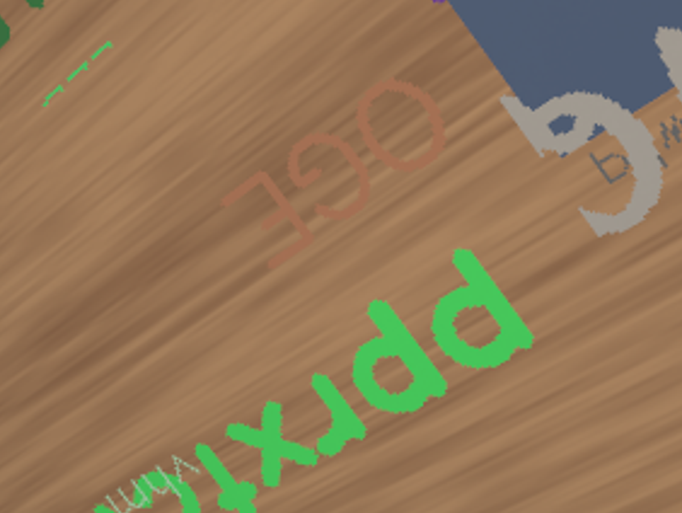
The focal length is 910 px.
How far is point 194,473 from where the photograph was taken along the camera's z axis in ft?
0.575

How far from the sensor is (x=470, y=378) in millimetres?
161

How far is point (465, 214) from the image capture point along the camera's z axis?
15.3cm

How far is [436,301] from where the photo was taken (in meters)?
0.158
